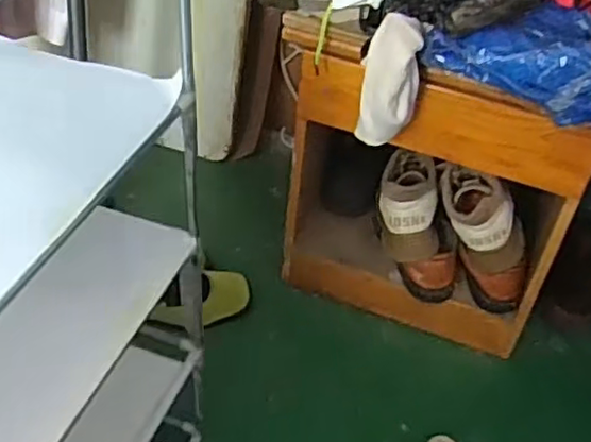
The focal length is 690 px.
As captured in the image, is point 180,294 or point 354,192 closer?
point 180,294

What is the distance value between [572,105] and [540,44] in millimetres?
70

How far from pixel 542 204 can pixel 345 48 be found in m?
0.405

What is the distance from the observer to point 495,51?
669mm

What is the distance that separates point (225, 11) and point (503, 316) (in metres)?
0.741

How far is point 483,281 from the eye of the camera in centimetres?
107.1

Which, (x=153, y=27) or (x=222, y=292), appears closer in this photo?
(x=222, y=292)

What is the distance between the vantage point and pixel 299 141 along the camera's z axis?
3.277 ft

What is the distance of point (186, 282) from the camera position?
0.762 m

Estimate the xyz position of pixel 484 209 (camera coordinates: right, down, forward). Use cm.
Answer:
(26.7, -1.6, 96.7)

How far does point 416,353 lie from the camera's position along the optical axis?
1.170 meters

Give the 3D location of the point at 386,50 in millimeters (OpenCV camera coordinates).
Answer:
(100, -188, 742)

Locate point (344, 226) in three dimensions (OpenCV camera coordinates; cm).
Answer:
(8.6, 0.9, 119.1)

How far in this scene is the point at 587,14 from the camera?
739 mm

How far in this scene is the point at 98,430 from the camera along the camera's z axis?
695 mm

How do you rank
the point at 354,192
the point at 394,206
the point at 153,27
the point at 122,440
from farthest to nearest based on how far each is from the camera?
the point at 153,27 → the point at 354,192 → the point at 394,206 → the point at 122,440

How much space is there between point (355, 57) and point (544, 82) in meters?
0.238

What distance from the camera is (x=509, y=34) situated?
0.698 meters

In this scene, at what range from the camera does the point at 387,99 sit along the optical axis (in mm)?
771

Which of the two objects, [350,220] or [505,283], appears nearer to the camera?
[505,283]

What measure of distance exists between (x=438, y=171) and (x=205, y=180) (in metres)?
0.577

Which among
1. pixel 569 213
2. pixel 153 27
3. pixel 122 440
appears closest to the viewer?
pixel 122 440

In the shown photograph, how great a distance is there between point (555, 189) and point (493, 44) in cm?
27.9
